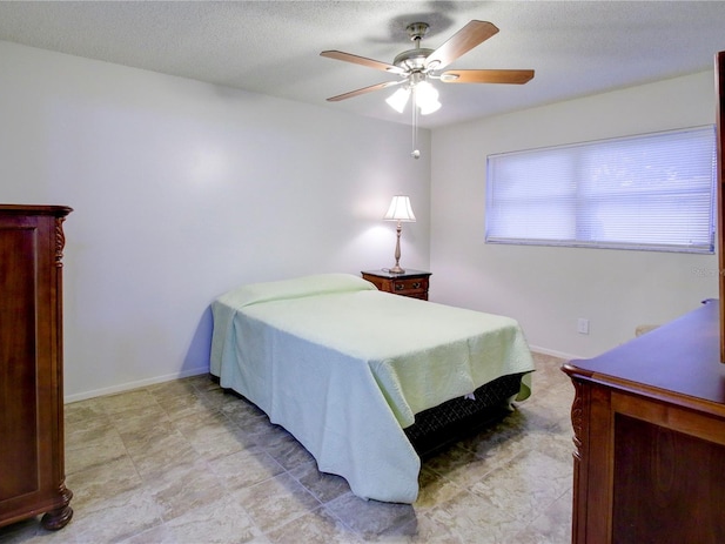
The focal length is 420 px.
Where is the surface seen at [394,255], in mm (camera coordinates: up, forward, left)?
(178, 4506, -341)

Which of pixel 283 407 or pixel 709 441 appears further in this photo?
pixel 283 407

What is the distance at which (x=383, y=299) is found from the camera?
10.5 ft

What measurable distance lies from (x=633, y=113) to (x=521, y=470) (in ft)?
9.17

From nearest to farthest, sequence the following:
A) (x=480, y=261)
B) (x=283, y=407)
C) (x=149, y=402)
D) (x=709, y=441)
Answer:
(x=709, y=441), (x=283, y=407), (x=149, y=402), (x=480, y=261)

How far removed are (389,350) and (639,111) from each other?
2.82 meters

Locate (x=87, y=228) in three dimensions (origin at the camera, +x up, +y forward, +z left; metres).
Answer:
(0.28, 2.72, 1.80)

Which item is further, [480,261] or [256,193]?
[480,261]

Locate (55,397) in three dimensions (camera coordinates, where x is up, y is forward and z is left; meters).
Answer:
(-0.47, 1.57, 1.16)

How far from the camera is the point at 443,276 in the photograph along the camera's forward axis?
4721 millimetres

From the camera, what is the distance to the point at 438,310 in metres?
2.79

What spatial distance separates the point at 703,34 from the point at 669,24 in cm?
29

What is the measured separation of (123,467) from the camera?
2023mm

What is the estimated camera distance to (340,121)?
3932mm

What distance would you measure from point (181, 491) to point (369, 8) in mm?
2406

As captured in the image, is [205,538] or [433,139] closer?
[205,538]

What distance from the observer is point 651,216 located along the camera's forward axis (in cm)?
317

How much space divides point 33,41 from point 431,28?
2.30 meters

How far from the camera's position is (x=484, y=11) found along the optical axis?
2076 mm

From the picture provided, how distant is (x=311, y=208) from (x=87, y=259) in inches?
70.2

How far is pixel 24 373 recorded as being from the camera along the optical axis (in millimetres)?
1502

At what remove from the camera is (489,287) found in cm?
427

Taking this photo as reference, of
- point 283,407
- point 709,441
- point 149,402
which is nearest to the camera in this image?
point 709,441
